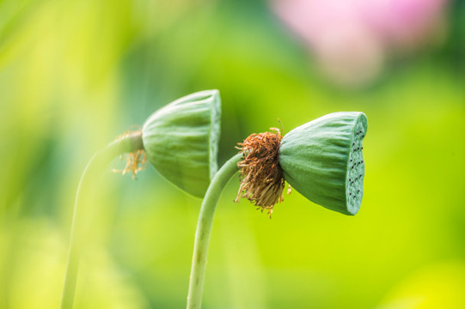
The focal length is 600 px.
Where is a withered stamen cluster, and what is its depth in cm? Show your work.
Position in the image: (261, 170)
Opposite edges: (261, 133), (261, 211)
Span in the image = 211 − 133 = 78 px
True span ≈ 5.5 cm
Depth = focal length × true span / span in the image = 600 × 5.5 / 78 = 42.3 cm
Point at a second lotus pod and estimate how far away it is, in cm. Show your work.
Position in the image: (186, 141)
Opposite edges: (180, 187), (192, 93)
Span in the image = √((192 − 180)² + (187 − 93)²) = 95 px
True span ≈ 7.1 cm
Depth = focal length × true span / span in the image = 600 × 7.1 / 95 = 44.8 cm
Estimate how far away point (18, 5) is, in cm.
51.1
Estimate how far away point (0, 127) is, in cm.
55.5
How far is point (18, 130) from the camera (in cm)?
57.3
